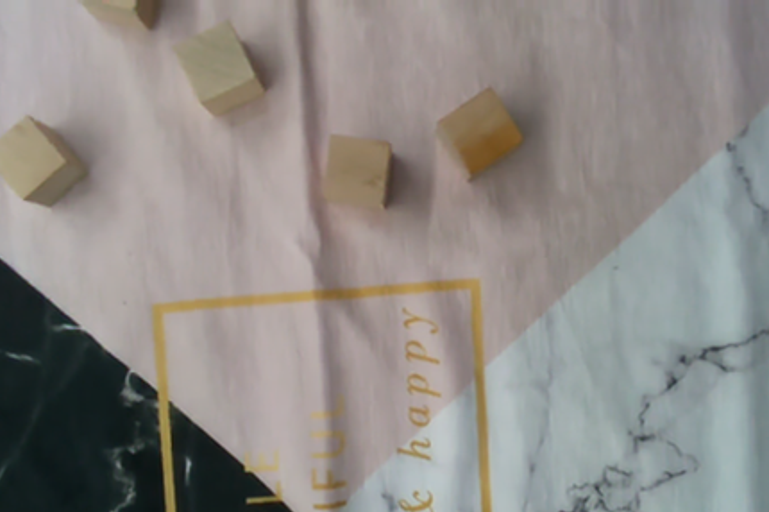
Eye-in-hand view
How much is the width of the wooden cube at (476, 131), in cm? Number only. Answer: 3.3
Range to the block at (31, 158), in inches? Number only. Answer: 15.4
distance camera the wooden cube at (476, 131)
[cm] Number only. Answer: 39.6
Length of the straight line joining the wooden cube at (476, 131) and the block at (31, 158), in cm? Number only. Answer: 21.6
